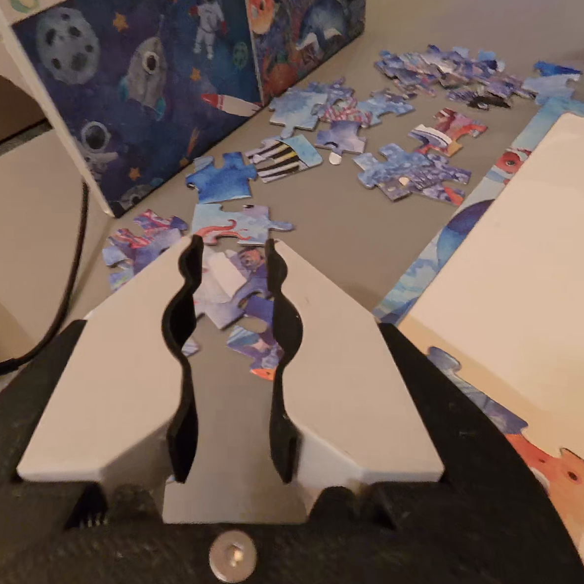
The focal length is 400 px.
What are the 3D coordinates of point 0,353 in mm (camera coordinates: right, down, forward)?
(-150, 31, 185)

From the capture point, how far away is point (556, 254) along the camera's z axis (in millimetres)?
240

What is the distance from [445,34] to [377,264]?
27.8cm

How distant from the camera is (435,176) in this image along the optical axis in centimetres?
27.1

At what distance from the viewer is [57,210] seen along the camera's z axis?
0.790 ft

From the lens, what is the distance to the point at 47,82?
0.173 meters

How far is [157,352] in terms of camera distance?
83mm

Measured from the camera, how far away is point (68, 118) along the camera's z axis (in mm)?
188

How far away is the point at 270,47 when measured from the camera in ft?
0.943

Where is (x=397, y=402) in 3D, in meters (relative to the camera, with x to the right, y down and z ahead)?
(0.019, 0.021, 0.079)

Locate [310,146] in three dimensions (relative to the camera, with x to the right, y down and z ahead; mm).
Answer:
(10, -103, 284)

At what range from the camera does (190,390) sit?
77 millimetres

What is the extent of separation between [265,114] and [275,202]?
0.315 feet

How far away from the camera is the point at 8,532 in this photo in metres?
0.051
